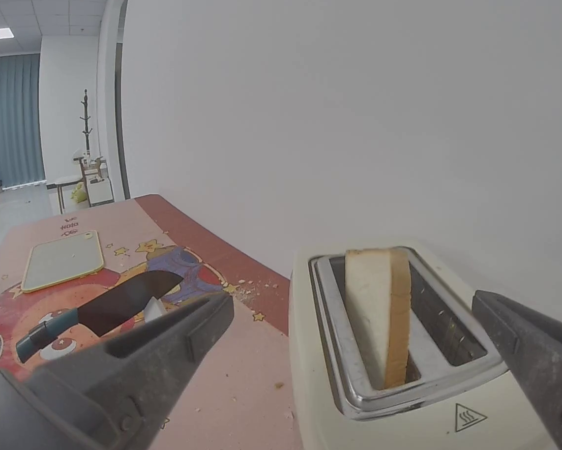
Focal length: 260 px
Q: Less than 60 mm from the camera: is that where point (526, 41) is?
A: No.
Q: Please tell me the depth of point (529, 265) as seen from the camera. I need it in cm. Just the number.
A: 16.7
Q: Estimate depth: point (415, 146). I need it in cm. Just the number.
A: 22.4
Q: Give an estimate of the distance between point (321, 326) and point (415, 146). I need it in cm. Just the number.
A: 19.1
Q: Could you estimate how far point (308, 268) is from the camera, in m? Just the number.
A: 0.224
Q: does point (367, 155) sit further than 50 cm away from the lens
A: No.
